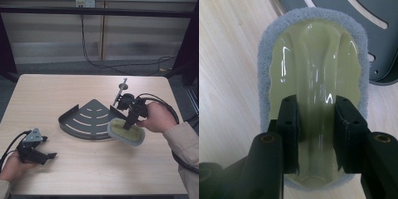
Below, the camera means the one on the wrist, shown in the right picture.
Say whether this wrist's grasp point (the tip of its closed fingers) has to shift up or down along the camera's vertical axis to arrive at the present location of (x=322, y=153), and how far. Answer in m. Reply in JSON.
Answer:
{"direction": "down", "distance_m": 0.022}

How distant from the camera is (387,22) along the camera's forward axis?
0.698 ft

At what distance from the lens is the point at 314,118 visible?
92 mm

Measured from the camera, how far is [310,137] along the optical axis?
0.093 meters

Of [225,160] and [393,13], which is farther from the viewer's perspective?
[225,160]

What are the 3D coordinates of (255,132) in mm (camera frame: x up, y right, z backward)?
(-44, -57, -243)

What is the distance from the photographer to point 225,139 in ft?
0.806

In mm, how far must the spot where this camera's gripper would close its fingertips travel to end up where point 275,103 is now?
25

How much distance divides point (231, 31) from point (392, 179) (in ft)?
0.752

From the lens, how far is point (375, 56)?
0.721ft

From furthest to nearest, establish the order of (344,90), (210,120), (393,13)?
(210,120), (393,13), (344,90)

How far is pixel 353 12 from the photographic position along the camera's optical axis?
0.213m

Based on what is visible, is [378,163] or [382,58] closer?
[378,163]

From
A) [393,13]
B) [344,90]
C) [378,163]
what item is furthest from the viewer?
[393,13]

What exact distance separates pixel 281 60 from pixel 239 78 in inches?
5.72

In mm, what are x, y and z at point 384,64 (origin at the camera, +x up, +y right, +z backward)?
(42, 105, -221)

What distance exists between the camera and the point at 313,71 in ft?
0.298

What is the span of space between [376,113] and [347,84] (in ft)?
0.468

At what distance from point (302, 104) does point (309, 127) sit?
1.2 cm

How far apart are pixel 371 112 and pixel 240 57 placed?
18.3 cm

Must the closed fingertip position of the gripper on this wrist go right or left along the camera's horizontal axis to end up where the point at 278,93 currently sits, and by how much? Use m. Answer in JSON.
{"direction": "left", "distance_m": 0.021}

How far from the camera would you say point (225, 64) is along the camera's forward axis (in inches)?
9.01

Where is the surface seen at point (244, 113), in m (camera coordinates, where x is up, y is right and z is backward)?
(-0.018, -0.072, -0.239)

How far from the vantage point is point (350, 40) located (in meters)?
0.102

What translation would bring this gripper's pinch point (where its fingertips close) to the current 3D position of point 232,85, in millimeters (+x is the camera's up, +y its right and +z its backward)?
(25, -94, -121)

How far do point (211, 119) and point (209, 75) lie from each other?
6.0 cm
